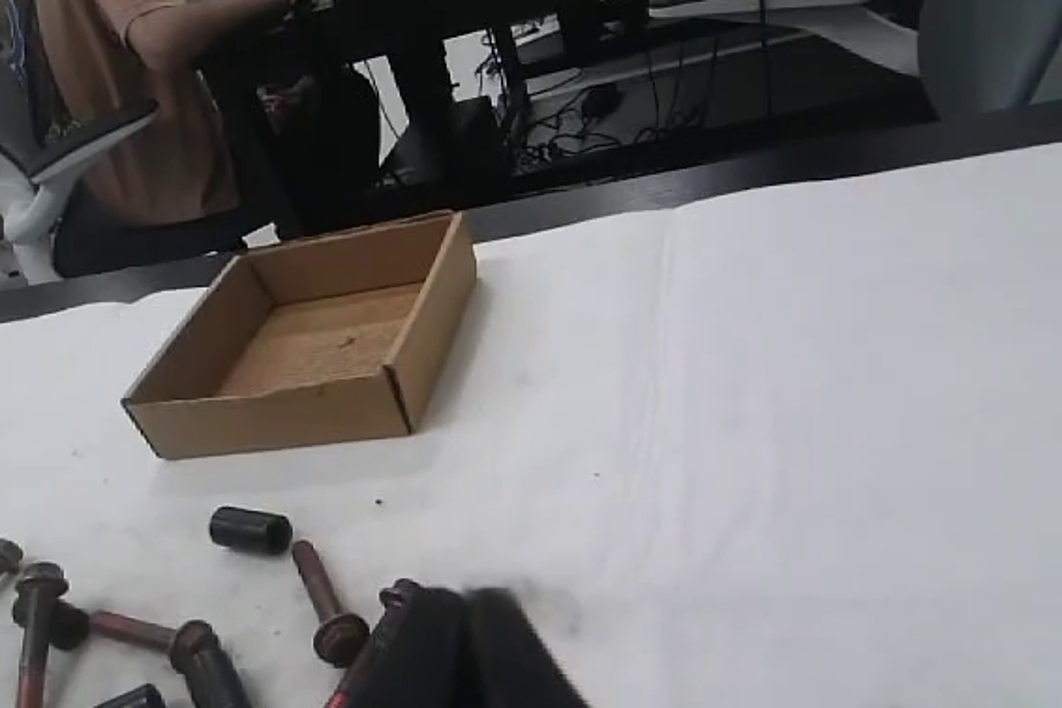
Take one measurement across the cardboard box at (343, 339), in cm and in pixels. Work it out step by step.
Physical span: about 17.5 cm
Edge pixels: (138, 380), (459, 316)
Span in the image = sqrt((459 - 138)^2 + (380 - 316)^2) = 327 px
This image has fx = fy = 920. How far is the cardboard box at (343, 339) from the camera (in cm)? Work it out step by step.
Depth = focal length * physical span / span in the image = 920 * 17.5 / 327 = 49.2 cm
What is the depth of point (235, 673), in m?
0.342
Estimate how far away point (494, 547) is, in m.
0.368
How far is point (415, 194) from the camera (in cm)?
178.0
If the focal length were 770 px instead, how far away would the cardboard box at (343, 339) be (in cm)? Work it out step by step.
Depth = focal length * physical span / span in the image = 770 * 17.5 / 327 = 41.2 cm
